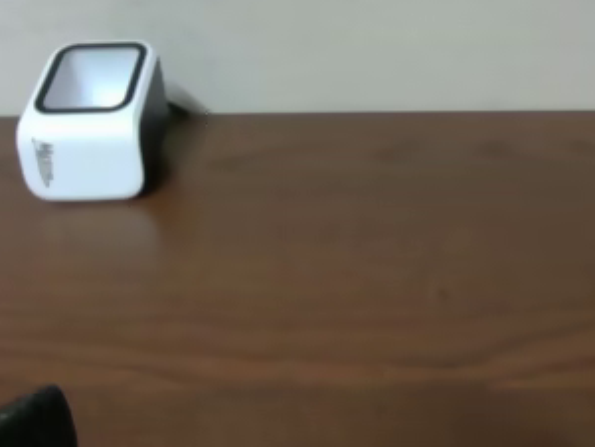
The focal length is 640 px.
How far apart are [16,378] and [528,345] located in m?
0.271

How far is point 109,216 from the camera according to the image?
0.488m

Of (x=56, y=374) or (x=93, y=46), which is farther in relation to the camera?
(x=93, y=46)

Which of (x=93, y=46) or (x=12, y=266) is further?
(x=93, y=46)

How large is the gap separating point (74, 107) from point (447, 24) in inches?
12.45

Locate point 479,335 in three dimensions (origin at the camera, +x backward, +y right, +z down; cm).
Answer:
(-34.9, 10.2, 6.2)

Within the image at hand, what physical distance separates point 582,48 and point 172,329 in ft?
1.437

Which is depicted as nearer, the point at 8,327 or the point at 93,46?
the point at 8,327

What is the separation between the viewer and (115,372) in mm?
354

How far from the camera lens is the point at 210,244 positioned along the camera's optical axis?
44.7cm

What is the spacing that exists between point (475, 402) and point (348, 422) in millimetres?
63

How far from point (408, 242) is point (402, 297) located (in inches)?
2.30

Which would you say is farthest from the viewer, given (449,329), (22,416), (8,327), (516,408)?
(8,327)

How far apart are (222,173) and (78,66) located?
134mm

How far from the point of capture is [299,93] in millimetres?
608

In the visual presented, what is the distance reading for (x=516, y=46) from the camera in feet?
1.848

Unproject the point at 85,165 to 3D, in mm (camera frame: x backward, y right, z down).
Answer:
(-476, -146, -41)

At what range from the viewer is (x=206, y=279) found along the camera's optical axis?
0.415m

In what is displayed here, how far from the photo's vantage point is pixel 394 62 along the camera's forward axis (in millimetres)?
581

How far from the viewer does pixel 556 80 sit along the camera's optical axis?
57.6 centimetres

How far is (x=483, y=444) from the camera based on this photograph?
0.289 metres

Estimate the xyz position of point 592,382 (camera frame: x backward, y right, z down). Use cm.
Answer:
(-31.1, 15.0, 8.2)

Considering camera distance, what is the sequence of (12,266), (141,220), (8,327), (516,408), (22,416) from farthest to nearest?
(141,220) > (12,266) > (8,327) > (516,408) > (22,416)
